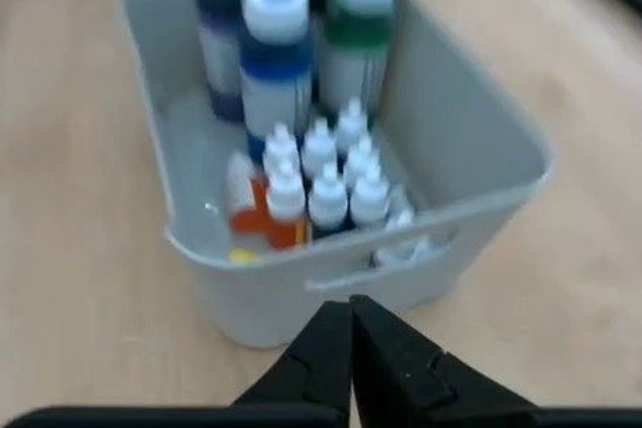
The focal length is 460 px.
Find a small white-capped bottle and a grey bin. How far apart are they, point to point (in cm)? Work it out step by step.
Small white-capped bottle: at (328, 200), depth ~ 19.6 cm
Grey bin: at (466, 158), depth ~ 20.5 cm
Gap across the image ~ 6.6 cm
Depth gap = 20.5 - 19.6 = 0.9 cm
Straight-line distance = sqrt(gap across the image**2 + depth gap**2) = sqrt(6.6**2 + 0.9**2) = 6.7 cm
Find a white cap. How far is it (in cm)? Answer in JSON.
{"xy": [376, 4], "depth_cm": 20.8}
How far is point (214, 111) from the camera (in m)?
0.28
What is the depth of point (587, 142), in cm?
28.1
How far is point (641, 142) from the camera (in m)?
0.28
